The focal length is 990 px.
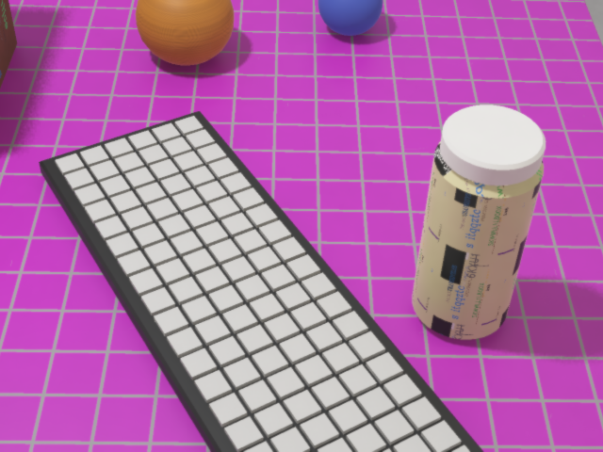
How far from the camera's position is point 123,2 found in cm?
90.9

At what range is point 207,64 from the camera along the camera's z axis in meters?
0.841

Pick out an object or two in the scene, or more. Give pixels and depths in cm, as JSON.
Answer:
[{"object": "jar", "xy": [477, 219], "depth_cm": 55.1}, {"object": "keyboard", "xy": [241, 301], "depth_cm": 62.5}]

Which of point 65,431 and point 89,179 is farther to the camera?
point 89,179

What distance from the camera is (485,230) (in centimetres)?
55.6

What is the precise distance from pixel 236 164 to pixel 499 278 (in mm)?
229

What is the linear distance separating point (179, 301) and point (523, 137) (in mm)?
234

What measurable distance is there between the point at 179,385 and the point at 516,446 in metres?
0.199

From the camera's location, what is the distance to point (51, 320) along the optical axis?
63.1 cm

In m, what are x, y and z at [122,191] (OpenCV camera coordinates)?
(-0.125, -0.024, 0.698)

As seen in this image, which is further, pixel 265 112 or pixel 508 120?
pixel 265 112

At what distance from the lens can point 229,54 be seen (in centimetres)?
85.3

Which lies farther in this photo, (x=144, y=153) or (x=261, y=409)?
(x=144, y=153)

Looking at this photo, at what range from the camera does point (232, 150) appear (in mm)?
740

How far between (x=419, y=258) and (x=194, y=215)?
0.164 m

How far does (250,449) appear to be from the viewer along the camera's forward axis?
1.791ft

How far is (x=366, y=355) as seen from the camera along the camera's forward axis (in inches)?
23.47

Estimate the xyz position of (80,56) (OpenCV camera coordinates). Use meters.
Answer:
(-0.188, -0.144, 0.845)
